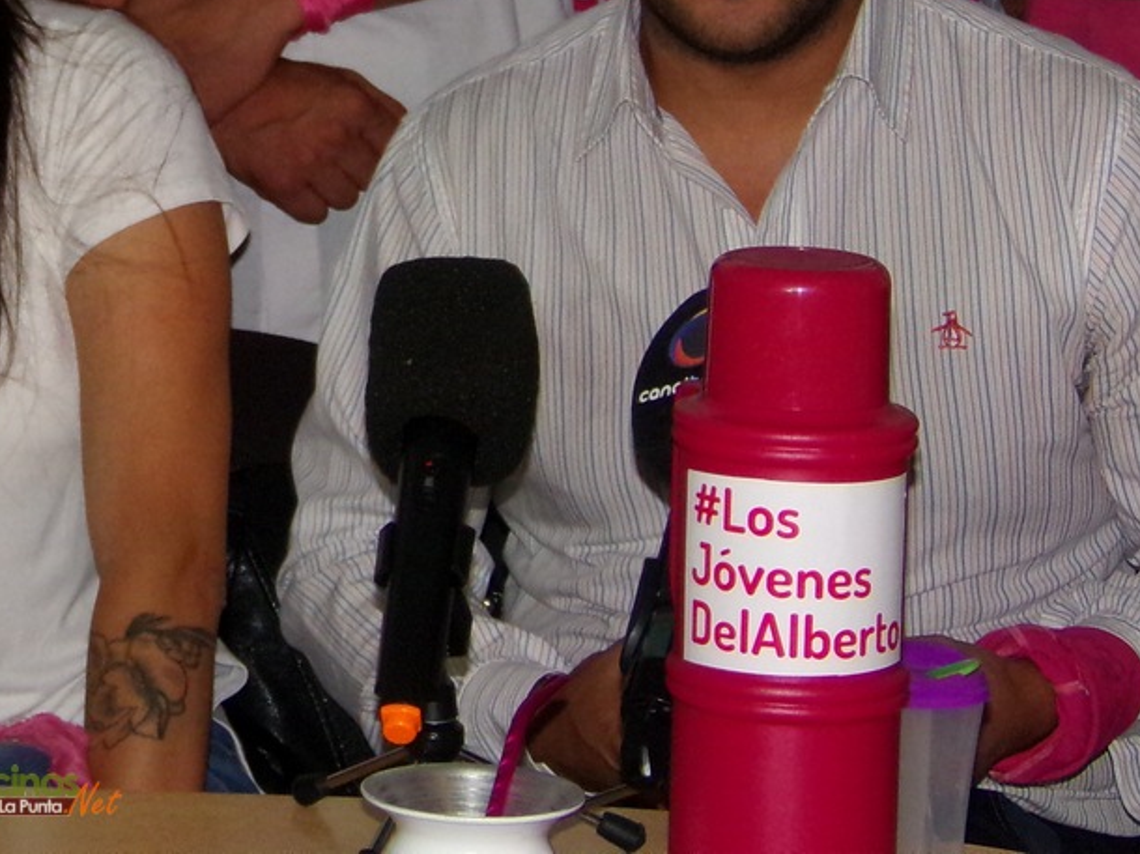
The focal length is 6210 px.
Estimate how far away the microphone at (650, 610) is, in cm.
282.0
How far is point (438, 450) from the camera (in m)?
2.751
